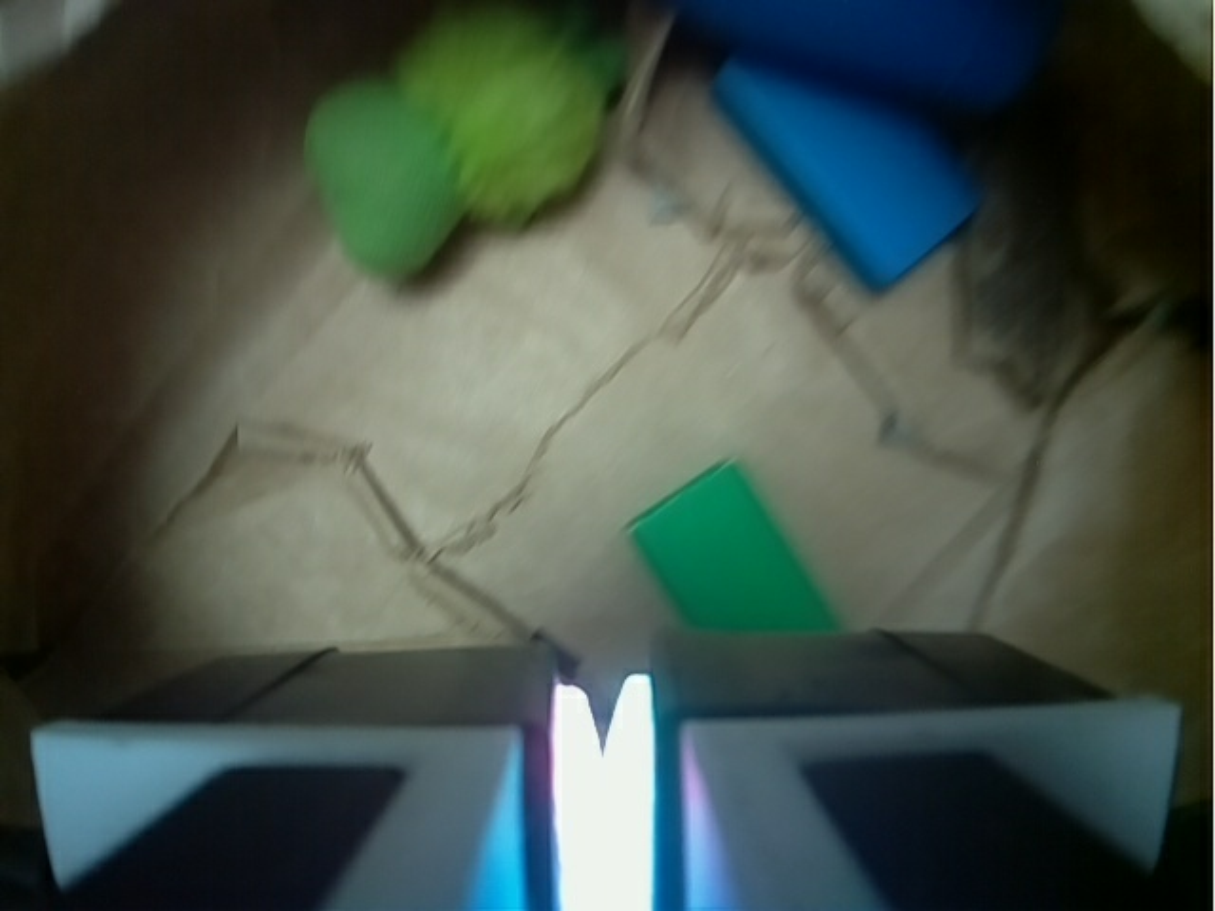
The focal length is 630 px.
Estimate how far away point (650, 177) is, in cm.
15.4
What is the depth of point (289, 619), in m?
0.159
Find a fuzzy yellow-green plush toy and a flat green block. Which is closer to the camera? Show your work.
Fuzzy yellow-green plush toy: at (498, 92), depth ≈ 12.5 cm
Flat green block: at (731, 555), depth ≈ 14.6 cm
Compare the depths: 12.5 < 14.6
Closer to the camera: fuzzy yellow-green plush toy
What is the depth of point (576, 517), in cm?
15.9
